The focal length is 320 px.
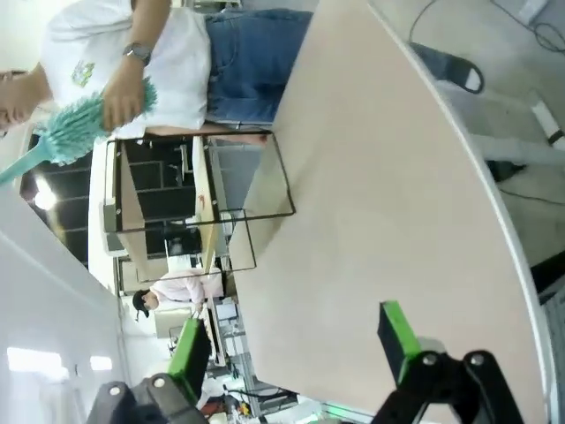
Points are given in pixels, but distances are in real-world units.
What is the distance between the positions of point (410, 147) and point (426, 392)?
1.001 feet

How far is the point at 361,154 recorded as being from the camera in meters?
0.447

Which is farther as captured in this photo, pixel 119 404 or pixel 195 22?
pixel 195 22

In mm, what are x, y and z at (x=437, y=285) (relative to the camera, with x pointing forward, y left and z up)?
(312, -172, -68)

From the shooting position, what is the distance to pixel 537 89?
744 millimetres

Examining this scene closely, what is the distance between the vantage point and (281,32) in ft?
2.452

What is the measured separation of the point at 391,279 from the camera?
40.2 centimetres

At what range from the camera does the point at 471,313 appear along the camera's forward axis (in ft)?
0.855

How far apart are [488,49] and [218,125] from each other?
102.6cm

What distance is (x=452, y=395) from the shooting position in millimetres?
80

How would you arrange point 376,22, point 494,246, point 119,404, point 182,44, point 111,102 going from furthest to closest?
1. point 182,44
2. point 111,102
3. point 376,22
4. point 494,246
5. point 119,404

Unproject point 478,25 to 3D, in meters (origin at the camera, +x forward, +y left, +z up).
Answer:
(0.889, -0.774, 0.755)

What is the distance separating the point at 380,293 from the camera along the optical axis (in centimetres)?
43.3

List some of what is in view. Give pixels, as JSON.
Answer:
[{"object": "shelf", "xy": [204, 190]}]

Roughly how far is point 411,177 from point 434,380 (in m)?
0.293

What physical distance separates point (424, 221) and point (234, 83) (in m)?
0.656

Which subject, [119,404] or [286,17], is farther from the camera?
[286,17]

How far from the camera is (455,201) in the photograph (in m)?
0.278
